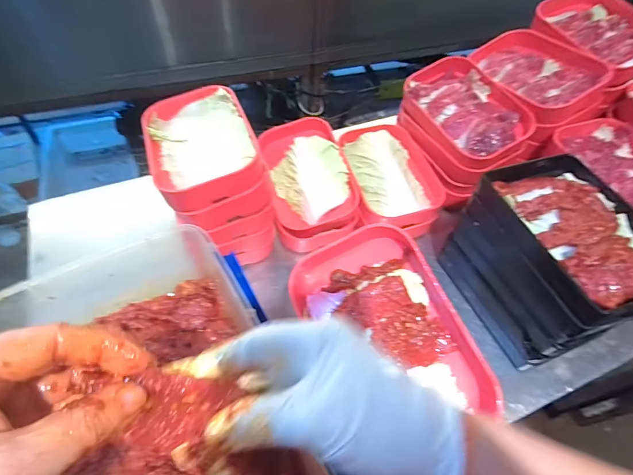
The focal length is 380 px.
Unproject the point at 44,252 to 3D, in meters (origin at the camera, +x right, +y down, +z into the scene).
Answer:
(-0.403, 0.022, 0.540)

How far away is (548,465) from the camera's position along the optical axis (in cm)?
19.0

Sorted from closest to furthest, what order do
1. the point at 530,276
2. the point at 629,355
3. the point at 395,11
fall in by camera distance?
the point at 530,276 → the point at 629,355 → the point at 395,11

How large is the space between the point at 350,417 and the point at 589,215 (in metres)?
0.38

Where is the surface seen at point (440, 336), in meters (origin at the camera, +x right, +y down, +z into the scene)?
(0.105, 0.084, 0.324)

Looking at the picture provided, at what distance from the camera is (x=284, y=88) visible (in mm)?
1335

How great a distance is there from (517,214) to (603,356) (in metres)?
0.26

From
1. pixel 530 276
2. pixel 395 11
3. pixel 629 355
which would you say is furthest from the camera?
pixel 395 11

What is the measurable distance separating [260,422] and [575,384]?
0.46 metres

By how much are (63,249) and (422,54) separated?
1.46 m

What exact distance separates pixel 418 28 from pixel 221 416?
6.609ft

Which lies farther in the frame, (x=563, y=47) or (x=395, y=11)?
(x=395, y=11)

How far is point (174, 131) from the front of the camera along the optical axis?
1.554ft

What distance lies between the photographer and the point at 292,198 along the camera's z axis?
56.9 centimetres

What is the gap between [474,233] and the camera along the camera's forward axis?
1.556 ft

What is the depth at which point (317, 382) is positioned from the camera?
188 millimetres

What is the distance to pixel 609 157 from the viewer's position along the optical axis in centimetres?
52.6

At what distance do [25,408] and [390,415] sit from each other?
16.6 centimetres

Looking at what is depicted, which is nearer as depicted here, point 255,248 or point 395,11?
point 255,248

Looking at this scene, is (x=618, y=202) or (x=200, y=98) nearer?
(x=618, y=202)

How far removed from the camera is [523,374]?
47.3 cm

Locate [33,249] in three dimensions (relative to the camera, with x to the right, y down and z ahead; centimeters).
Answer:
(-42.1, 1.7, 54.2)

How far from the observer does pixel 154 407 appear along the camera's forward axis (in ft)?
0.59
